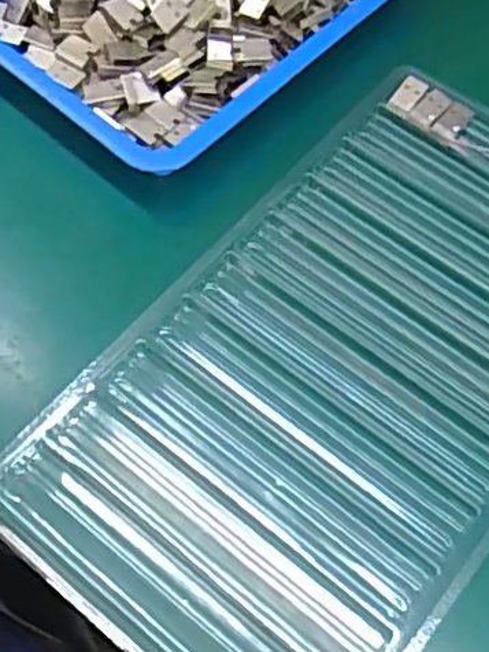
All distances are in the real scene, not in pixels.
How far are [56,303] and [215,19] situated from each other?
15.9cm

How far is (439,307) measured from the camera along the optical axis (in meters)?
0.341

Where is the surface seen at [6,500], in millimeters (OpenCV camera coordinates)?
(-89, 66, 292)

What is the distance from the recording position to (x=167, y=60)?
1.247 ft

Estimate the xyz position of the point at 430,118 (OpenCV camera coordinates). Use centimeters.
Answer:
(9.0, -10.0, 38.2)

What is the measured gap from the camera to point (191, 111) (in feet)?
1.225

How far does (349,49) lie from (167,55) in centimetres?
8.9

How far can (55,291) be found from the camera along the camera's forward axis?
384 mm

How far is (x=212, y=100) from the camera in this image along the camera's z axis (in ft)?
1.223

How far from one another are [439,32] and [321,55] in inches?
2.93

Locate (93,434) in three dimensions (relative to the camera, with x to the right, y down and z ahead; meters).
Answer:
(-0.059, 0.043, 0.305)

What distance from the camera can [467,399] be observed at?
31.8 cm

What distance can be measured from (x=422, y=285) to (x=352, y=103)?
10.4 centimetres

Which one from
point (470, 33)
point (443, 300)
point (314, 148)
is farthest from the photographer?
point (470, 33)

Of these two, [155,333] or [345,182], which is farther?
[345,182]

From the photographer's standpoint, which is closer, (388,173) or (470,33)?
(388,173)

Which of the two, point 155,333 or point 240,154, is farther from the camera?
point 240,154

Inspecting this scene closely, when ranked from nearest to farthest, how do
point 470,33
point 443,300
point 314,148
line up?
point 443,300 < point 314,148 < point 470,33

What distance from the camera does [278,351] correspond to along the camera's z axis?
1.079ft

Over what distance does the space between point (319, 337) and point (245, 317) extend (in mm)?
33

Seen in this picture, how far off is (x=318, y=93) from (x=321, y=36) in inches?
1.06

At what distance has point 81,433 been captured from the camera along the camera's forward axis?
0.998ft

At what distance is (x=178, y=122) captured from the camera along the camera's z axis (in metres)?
0.372
